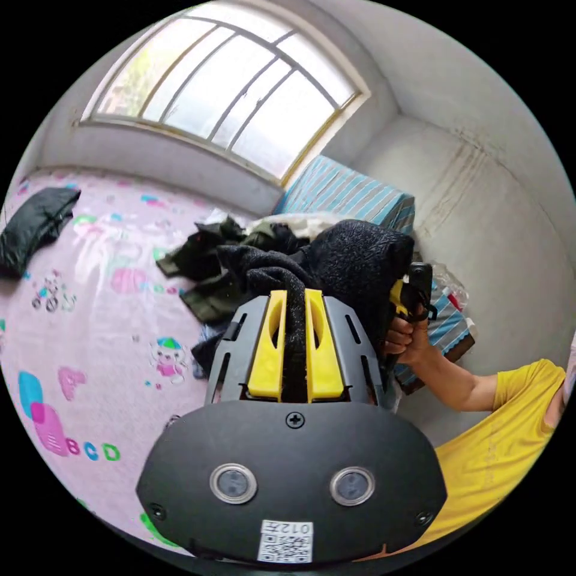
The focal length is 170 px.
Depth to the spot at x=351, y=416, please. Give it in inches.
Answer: about 1.8 inches
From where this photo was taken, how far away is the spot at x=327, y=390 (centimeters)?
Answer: about 6.2 centimeters
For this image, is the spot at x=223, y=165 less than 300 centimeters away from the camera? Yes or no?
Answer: yes
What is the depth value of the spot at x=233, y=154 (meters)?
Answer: about 1.543 meters
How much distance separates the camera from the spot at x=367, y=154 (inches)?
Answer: about 84.6 inches
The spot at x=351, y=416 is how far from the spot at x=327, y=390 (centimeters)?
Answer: about 1.7 centimeters
